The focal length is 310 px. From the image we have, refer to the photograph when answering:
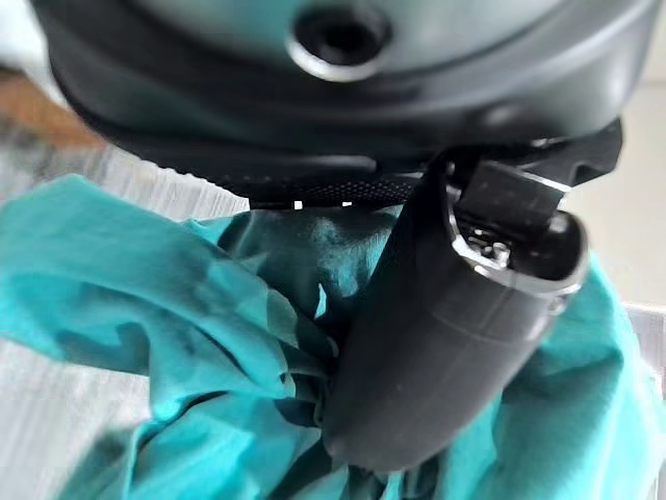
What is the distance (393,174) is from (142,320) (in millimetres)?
70

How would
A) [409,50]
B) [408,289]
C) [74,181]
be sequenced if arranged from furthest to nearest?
[74,181]
[408,289]
[409,50]

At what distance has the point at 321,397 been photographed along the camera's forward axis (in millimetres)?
84

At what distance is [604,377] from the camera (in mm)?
83

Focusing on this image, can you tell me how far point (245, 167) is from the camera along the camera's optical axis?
65 mm

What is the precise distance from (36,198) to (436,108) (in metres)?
0.112

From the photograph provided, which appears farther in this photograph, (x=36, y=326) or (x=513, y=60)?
(x=36, y=326)

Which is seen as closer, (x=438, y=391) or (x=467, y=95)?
(x=467, y=95)

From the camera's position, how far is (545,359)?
9.0cm

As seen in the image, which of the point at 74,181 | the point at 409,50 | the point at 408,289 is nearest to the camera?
the point at 409,50

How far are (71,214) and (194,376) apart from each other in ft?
0.193

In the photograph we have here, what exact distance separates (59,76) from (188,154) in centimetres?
2.1

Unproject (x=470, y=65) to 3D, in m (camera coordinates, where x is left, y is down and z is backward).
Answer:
(-0.017, -0.028, -0.044)

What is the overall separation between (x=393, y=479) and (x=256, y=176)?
8.8 centimetres

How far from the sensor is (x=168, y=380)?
74 millimetres

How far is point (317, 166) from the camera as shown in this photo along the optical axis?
65 mm

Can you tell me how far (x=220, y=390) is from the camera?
2.99 inches

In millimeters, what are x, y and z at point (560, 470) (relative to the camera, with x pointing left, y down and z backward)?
(-52, 51, -77)

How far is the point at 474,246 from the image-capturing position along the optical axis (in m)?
0.061

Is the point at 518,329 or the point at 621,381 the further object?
the point at 621,381

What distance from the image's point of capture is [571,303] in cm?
9.2

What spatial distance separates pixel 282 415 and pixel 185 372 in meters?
0.027

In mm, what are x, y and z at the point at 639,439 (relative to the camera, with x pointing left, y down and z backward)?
(-82, 50, -88)
